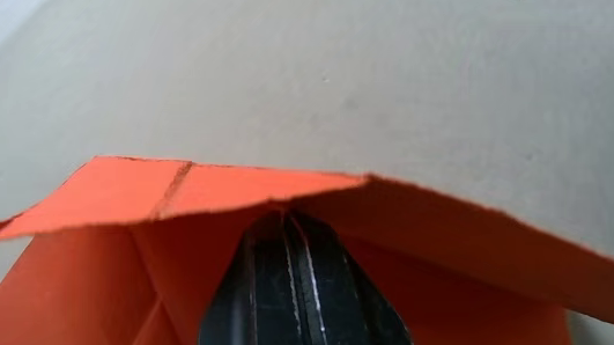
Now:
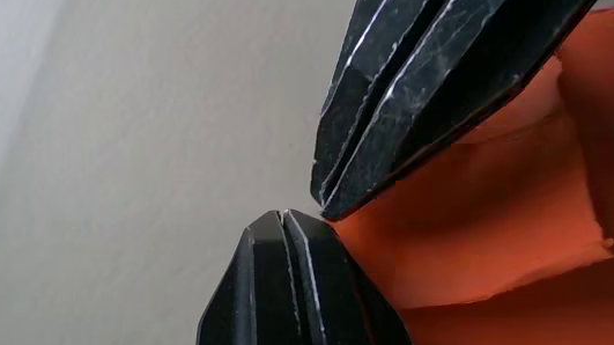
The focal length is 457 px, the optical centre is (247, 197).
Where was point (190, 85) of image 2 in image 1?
[171, 40]
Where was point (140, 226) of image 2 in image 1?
[108, 108]
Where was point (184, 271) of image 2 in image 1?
[128, 140]
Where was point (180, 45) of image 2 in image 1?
[174, 16]
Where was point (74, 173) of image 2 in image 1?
[73, 66]
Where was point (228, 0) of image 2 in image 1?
[216, 1]
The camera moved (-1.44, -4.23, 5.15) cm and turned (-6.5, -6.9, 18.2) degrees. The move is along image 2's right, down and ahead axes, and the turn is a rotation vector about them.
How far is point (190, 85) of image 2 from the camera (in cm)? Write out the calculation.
Same point in image 1: (171, 40)
Lens distortion: small
Corrected for the turn = (171, 40) rotated by (6.5, 6.9, -18.2) degrees = (169, 8)
Shift in y = 8 - 85 = -77 px
Pixels from centre = 8 - 197 = -189 px
Depth = (focal length × move down - pixels from centre × move ahead) / shift = (457 × (-4.23) - (-189) × 5.15) / (-77) = (-1933.11 - (-973.35)) / (-77) = -959.76 / (-77) = 12.5 cm
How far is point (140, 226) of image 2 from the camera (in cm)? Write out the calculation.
Same point in image 1: (108, 108)
Lens distortion: small
Corrected for the turn = (108, 108) rotated by (6.5, 6.9, -18.2) degrees = (134, 97)
Shift in y = 97 - 226 = -129 px
Pixels from centre = 97 - 197 = -100 px
Depth = (focal length × move down - pixels from centre × move ahead) / shift = (457 × (-4.23) - (-100) × 5.15) / (-129) = (-1933.11 - (-515)) / (-129) = -1418.11 / (-129) = 11.0 cm
